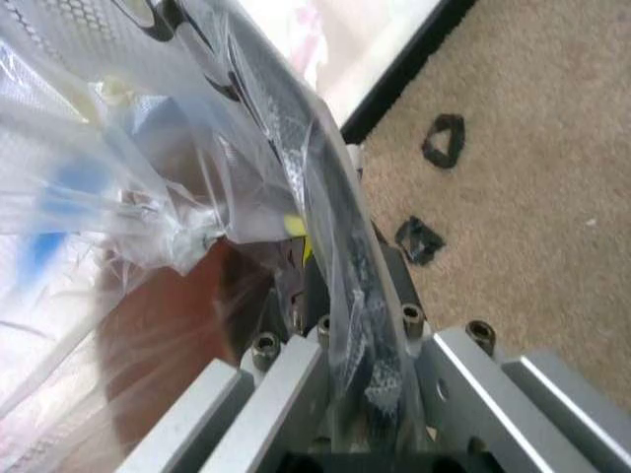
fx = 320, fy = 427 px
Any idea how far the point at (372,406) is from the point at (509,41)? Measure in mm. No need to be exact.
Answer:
508mm.
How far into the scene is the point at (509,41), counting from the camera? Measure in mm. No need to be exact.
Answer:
448mm.
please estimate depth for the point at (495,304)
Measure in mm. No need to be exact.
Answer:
386mm.
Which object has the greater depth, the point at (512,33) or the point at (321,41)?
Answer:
The point at (512,33).
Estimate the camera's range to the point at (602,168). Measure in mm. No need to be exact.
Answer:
349mm.
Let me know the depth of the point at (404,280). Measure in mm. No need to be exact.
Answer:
106mm.
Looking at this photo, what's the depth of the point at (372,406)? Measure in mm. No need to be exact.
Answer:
87mm.
